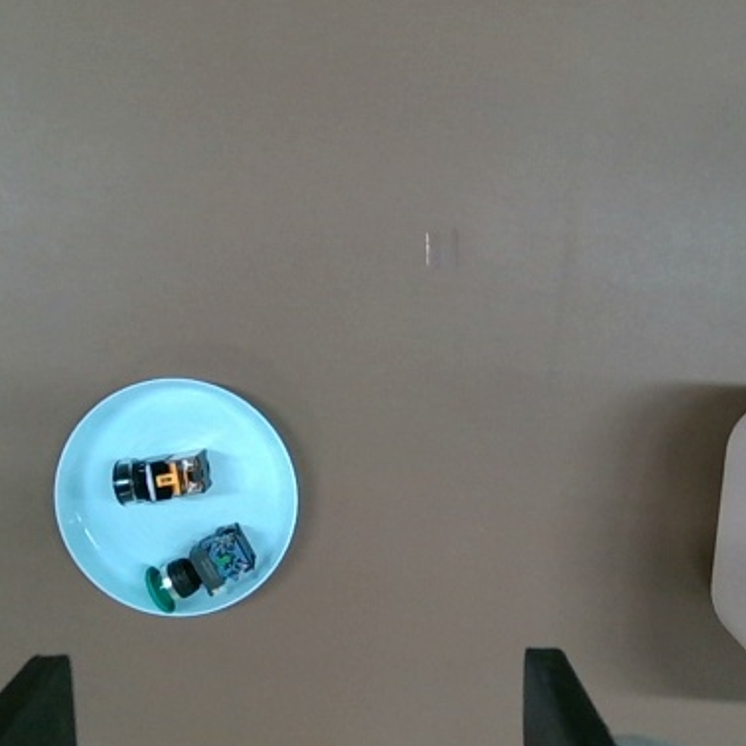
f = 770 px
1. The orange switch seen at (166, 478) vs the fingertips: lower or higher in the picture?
higher
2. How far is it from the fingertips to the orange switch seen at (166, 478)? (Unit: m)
0.421
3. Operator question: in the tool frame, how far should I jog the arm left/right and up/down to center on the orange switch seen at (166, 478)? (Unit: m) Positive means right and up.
(-0.127, -0.048)
